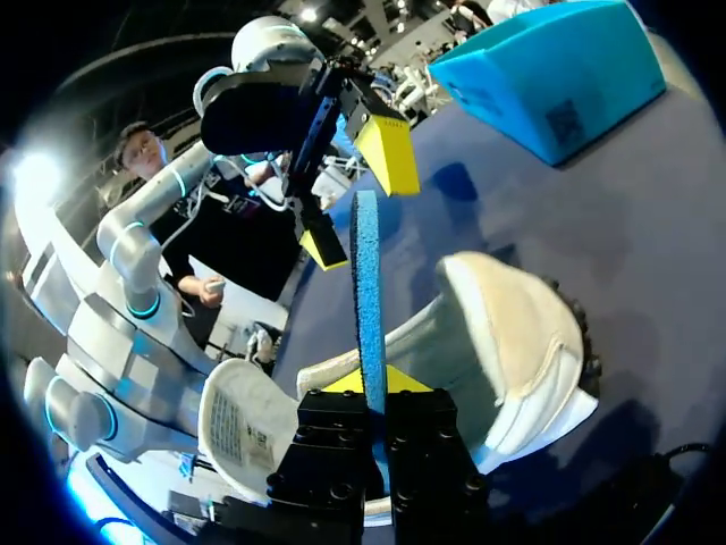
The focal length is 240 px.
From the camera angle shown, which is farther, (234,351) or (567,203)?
(234,351)

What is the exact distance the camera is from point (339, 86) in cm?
11.1

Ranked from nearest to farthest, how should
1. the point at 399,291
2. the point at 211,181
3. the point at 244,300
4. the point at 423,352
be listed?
the point at 423,352
the point at 399,291
the point at 211,181
the point at 244,300

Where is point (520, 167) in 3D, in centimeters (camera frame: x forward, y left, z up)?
(22.8, -17.0, 13.4)

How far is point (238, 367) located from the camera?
0.099 m

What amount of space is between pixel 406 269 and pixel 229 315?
2948 millimetres

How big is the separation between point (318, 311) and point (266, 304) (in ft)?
9.489

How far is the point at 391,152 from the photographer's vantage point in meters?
0.102

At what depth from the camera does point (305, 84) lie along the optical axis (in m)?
0.116

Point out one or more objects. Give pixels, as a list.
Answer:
- insole [366,274]

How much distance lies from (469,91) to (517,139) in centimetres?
11.2

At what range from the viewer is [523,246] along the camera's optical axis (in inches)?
7.22

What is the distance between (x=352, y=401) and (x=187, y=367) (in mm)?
818

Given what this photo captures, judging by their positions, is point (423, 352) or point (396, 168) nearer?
point (396, 168)

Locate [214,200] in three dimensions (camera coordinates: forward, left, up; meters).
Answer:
(0.669, 0.581, 0.279)

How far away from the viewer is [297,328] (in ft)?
1.650

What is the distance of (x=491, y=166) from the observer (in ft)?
0.890

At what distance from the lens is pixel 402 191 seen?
0.347 feet
